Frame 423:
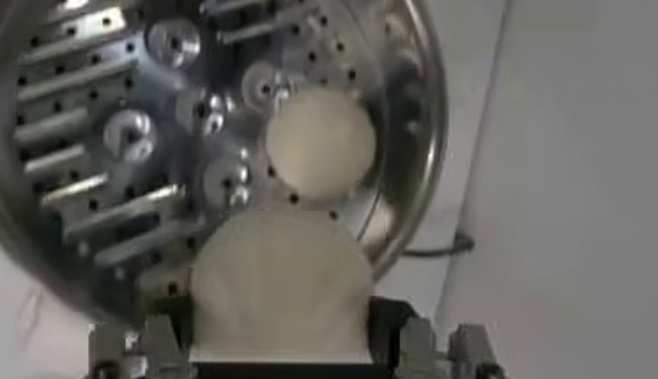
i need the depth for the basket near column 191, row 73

The camera is 39.5 cm from the basket near column 191, row 73.

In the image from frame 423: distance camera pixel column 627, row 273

The depth is 68.1 cm.

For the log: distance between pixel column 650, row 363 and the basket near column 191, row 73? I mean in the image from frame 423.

Looks like 57.3 cm.

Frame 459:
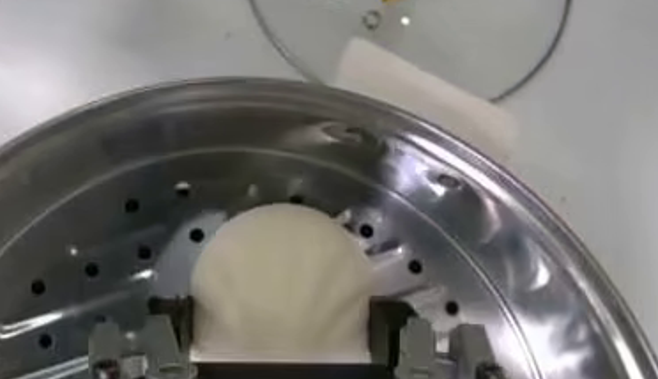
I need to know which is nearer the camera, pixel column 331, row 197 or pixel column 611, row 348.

Pixel column 611, row 348 sits closer.

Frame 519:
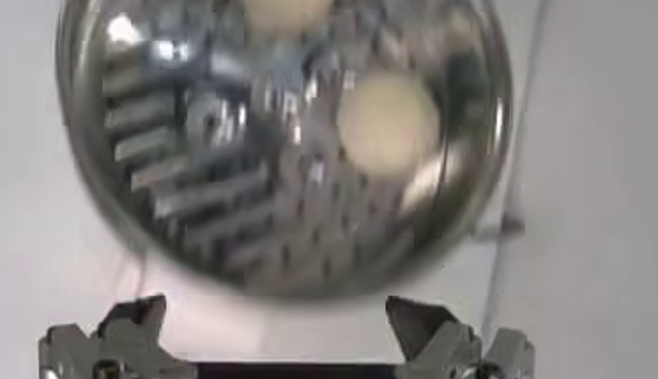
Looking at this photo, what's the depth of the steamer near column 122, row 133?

Depth: 38.0 cm.

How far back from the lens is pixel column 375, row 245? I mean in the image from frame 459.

Somewhere near 27.6 cm.

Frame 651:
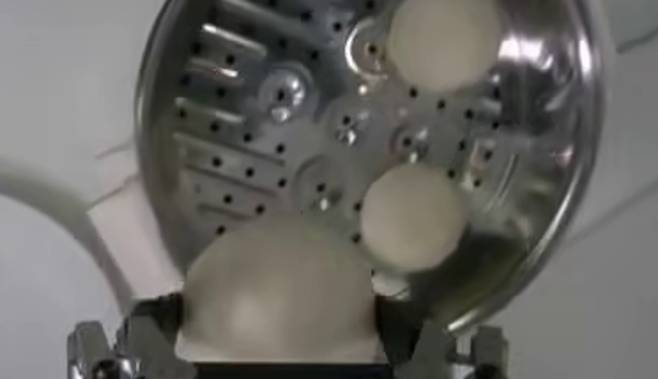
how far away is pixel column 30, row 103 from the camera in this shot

I'd estimate 47.4 cm.

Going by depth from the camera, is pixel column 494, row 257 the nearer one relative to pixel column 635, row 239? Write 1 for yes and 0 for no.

1

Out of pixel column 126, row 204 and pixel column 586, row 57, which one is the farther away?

My answer is pixel column 586, row 57.

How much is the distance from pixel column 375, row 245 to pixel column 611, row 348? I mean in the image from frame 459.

Around 10.0 cm, point to point.

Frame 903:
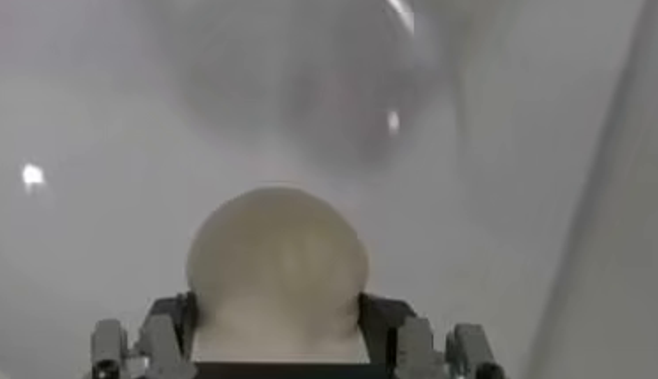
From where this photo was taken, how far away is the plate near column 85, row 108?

Approximately 30.7 cm.

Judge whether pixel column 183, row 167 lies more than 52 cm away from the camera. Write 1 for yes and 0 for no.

0

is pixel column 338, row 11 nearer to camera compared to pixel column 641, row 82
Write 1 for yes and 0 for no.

1

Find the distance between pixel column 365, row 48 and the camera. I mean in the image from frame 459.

Pixel column 365, row 48 sits about 24.6 cm away.

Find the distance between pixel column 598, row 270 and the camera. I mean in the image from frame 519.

67.0 cm, roughly.

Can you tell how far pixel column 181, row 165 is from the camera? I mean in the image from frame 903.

Around 32.9 cm.

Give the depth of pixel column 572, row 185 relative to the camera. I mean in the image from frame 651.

Roughly 40.6 cm from the viewpoint.

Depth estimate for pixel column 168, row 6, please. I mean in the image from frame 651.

I'd say 29.9 cm.

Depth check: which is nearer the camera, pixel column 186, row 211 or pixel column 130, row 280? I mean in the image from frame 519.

That would be pixel column 186, row 211.

